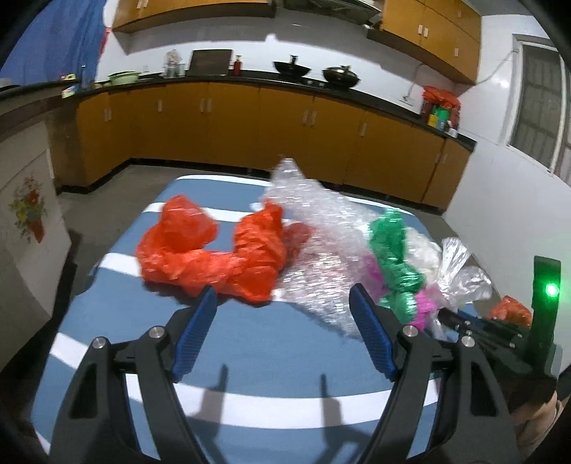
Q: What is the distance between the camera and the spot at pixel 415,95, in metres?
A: 1.623 metres
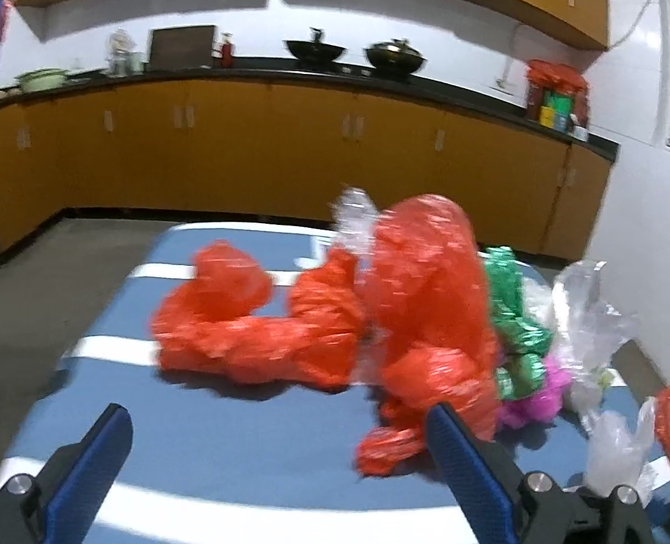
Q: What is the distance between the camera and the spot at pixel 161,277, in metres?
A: 0.349 metres
